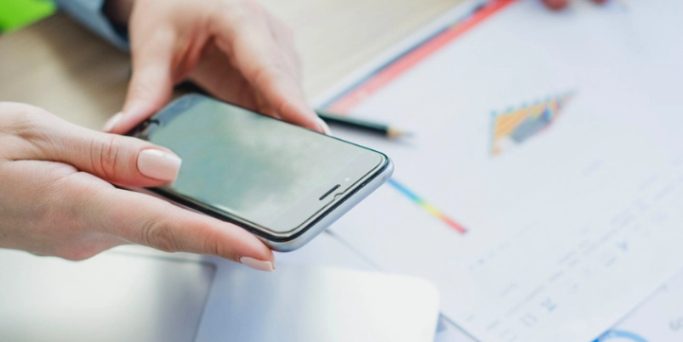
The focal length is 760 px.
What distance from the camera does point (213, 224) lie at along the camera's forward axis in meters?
0.36

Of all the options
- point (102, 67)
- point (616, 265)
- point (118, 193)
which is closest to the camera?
point (118, 193)

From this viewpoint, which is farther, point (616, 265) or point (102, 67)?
point (102, 67)

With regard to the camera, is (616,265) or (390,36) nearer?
(616,265)

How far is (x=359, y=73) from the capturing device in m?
0.56

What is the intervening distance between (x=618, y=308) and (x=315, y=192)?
0.63 feet

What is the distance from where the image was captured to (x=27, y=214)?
400 millimetres

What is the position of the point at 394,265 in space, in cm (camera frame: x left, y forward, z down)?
(-3, 46, 6)

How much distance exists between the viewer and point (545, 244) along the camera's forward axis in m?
0.47

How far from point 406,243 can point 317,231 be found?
11 centimetres

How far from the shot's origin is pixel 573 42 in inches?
22.1

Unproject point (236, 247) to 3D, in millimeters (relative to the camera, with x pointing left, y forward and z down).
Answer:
(50, 361, 36)

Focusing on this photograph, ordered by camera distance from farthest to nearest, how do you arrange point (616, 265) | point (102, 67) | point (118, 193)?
point (102, 67) > point (616, 265) > point (118, 193)

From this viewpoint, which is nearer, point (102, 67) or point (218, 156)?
point (218, 156)

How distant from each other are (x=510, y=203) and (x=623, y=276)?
3.2 inches

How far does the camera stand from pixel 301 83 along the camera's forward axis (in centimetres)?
55

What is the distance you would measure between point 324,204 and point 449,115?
0.59 feet

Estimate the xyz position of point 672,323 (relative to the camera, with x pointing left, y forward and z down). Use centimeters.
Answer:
(-19, 43, 9)

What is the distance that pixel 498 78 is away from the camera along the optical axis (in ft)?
1.79

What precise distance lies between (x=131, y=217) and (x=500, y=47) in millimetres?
314

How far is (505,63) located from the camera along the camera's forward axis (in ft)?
1.82

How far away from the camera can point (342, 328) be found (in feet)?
1.41

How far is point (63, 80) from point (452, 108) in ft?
0.94
